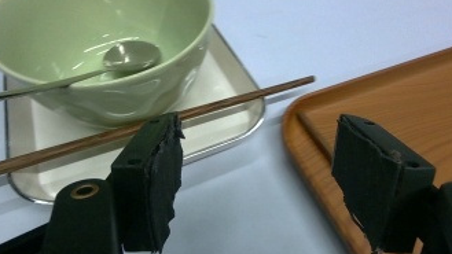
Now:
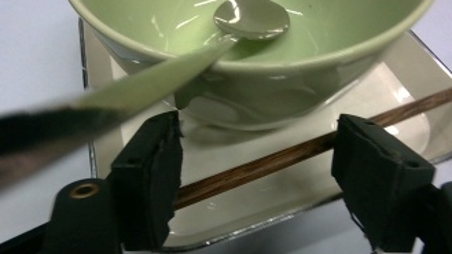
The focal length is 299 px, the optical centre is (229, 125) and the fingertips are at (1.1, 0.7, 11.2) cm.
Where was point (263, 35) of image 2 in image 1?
[139, 66]
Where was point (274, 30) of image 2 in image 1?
[147, 62]
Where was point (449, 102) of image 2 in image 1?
[249, 102]
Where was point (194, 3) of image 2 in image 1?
[89, 49]
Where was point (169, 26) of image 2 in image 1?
[67, 67]
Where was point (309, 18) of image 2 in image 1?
[175, 52]
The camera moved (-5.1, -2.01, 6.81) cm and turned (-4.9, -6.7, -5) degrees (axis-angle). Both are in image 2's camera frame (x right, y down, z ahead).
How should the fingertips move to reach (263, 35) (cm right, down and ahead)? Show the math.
In image 1: (139, 66)
Lens distortion: small
With the camera's turn undone = (139, 66) rotated by (4.9, 6.7, 5) degrees = (181, 35)
Shift in x = 181 - 263 = -82 px
Pixels from centre = 181 - 229 = -48 px
Depth = (focal length * move right - pixels from centre * move ahead) / shift = (299 * (-5.1) - (-48) * 6.81) / (-82) = (-1524.9 - (-326.88)) / (-82) = -1198.02 / (-82) = 14.6 cm
Right of the camera = (x - centre x) * depth / focal length = (263 - 229) * 14.6 / 299 = 1.7 cm
Down from the camera = (y - centre y) * depth / focal length = (35 - 125) * 14.6 / 299 = -4.4 cm
From the fingertips = (right, down, depth) - fingertips = (1.7, -4.4, 14.6) - (1.1, 0.7, 11.2) = (0.6, -5.1, 3.4) cm
Would the fingertips close on that exact spot? no
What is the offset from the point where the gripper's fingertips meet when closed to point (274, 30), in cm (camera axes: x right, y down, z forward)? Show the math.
In image 1: (147, 62)
Lens distortion: small
With the camera's turn undone = (147, 62) rotated by (4.9, 6.7, 5) degrees = (189, 31)
Shift in x = 189 - 274 = -85 px
Pixels from centre = 189 - 229 = -40 px
Depth = (focal length * move right - pixels from centre * move ahead) / shift = (299 * (-5.1) - (-40) * 6.81) / (-85) = (-1524.9 - (-272.4)) / (-85) = -1252.5 / (-85) = 14.7 cm
Right of the camera = (x - centre x) * depth / focal length = (274 - 229) * 14.7 / 299 = 2.2 cm
Down from the camera = (y - centre y) * depth / focal length = (30 - 125) * 14.7 / 299 = -4.7 cm
From the fingertips = (right, down, depth) - fingertips = (2.2, -4.7, 14.7) - (1.1, 0.7, 11.2) = (1.1, -5.4, 3.5) cm
Would the fingertips close on that exact spot? no
